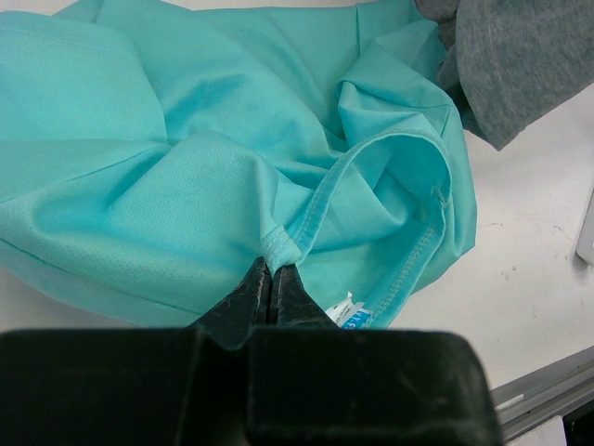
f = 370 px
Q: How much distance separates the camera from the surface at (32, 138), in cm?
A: 17.6 cm
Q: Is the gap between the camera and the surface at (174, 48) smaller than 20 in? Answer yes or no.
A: Yes
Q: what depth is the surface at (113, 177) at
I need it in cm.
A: 17.7 cm
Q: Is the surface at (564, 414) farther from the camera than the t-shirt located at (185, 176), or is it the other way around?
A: The surface at (564, 414)
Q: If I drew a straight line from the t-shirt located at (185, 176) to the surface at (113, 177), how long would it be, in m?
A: 0.038 m
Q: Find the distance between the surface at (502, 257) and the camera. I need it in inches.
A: 15.0 in
